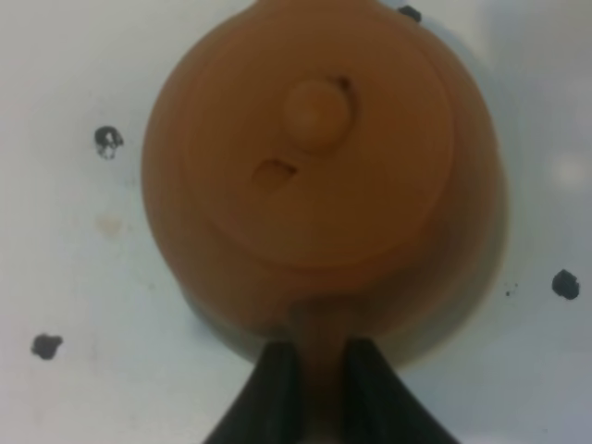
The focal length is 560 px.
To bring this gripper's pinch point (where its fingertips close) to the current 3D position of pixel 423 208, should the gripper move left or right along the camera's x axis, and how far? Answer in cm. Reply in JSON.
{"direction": "right", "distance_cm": 3.3}

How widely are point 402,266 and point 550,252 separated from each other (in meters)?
0.05

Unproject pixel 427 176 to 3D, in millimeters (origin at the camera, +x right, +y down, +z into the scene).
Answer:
(39, -14, 164)

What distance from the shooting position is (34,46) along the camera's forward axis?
0.20 meters

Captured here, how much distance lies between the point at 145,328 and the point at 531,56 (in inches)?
6.14

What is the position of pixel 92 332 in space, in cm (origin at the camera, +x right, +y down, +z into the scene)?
(-6.7, 3.5, 18.6)

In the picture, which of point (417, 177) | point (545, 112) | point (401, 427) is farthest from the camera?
point (545, 112)

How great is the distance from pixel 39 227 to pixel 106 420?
2.69 inches

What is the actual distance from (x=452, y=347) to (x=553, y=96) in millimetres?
88

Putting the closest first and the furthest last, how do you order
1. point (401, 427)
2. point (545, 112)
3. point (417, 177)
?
1. point (401, 427)
2. point (417, 177)
3. point (545, 112)

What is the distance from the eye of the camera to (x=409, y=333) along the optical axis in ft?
0.57

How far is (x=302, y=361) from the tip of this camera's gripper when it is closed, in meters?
0.01

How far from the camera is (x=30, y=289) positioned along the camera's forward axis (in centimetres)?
18.9

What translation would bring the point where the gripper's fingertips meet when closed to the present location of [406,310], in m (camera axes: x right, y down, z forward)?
(0.030, -0.005, 0.050)

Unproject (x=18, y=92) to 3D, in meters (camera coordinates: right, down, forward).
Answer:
(-0.096, -0.046, 0.197)

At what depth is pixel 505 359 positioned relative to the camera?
0.576 feet

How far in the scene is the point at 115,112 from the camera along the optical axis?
19.4 centimetres

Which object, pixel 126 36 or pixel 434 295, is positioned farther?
pixel 126 36

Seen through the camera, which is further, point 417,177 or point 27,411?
point 27,411

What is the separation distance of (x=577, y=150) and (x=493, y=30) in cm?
4.8

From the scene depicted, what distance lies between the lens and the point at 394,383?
0.314ft

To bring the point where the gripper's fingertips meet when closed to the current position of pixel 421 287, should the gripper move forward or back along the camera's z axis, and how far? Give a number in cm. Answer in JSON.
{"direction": "forward", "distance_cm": 4.9}

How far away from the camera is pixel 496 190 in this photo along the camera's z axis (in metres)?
0.18

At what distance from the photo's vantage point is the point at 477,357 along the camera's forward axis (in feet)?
0.58

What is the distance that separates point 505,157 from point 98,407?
155 millimetres

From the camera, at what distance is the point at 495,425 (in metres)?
0.17

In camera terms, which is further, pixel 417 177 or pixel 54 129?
pixel 54 129
